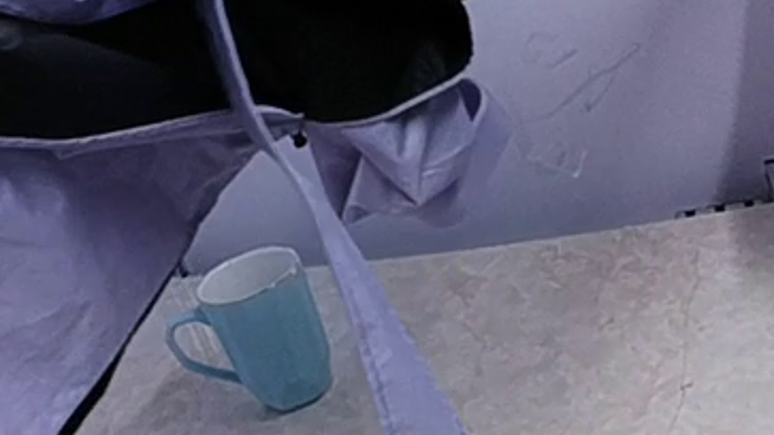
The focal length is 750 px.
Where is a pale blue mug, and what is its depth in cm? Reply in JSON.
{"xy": [256, 299], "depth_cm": 51.3}
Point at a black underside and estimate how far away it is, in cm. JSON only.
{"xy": [327, 58], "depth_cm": 19.8}
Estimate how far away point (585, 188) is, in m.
0.767
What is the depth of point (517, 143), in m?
0.772
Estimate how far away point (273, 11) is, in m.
0.182
